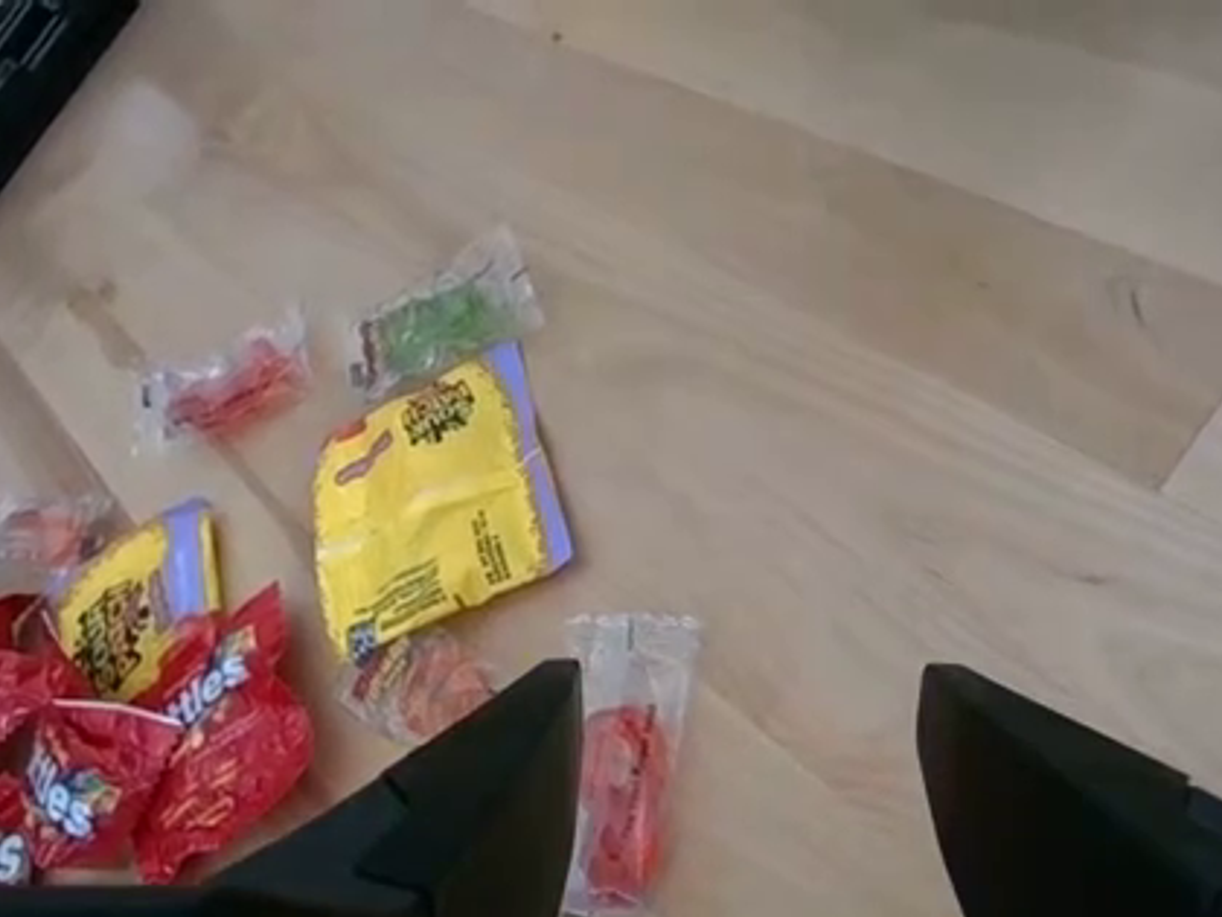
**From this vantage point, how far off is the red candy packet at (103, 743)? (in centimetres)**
28.2 cm.

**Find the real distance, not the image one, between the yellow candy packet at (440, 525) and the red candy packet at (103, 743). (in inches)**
5.0 in.

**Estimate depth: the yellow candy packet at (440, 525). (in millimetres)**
267 mm.

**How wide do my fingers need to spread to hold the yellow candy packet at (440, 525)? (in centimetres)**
7.6 cm.

